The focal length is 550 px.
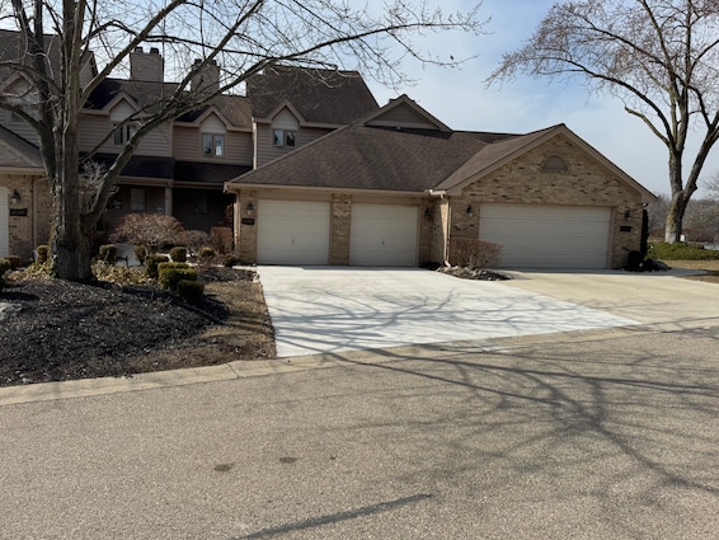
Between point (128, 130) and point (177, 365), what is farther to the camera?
point (128, 130)

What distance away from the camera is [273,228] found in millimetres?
17520

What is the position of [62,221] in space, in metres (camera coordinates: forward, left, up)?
(9.18, 5.02, 0.82)

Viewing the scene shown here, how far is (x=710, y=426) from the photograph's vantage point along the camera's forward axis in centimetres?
445

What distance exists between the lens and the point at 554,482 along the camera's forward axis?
3459mm

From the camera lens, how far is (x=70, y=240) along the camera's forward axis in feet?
30.1

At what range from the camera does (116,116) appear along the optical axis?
23051 millimetres

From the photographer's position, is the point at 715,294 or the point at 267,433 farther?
the point at 715,294

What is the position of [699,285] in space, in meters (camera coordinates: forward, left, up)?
(15.02, -9.30, -0.42)

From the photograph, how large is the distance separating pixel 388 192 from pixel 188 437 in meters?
14.5

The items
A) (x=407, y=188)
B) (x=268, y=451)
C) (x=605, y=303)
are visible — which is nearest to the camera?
(x=268, y=451)

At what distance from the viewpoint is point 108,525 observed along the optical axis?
2.90m

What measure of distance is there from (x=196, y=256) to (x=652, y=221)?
60.9m

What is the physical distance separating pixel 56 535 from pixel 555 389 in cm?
429

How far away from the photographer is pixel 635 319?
30.6 feet

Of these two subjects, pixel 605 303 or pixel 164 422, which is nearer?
pixel 164 422

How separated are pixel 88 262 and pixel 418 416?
7.24m

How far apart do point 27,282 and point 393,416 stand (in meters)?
7.13

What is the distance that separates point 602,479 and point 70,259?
8.74 metres

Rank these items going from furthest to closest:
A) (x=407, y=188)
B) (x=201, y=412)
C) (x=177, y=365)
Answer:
(x=407, y=188) → (x=177, y=365) → (x=201, y=412)

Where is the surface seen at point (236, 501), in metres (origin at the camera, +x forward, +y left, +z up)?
(3.17, 0.71, -1.35)

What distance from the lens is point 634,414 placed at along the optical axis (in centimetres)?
465

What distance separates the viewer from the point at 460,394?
5.15 metres
